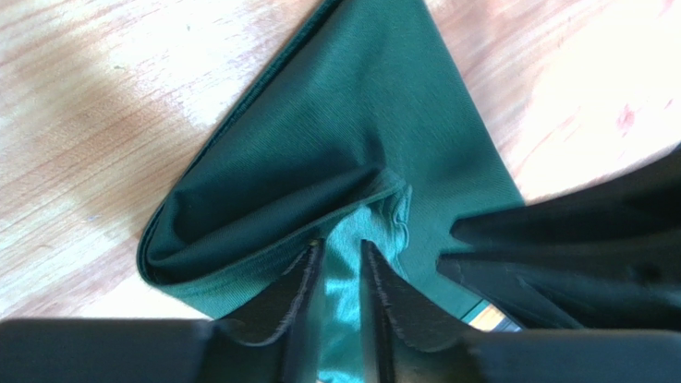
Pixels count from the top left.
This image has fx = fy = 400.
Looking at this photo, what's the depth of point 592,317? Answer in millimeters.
148 millimeters, roughly.
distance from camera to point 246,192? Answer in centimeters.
I'd estimate 15.7 centimeters.
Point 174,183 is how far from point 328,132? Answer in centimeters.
Roughly 6.3 centimeters.
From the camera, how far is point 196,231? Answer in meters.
Close to 0.151 meters.
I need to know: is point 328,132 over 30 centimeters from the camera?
no
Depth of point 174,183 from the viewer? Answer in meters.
About 0.141 meters from the camera.
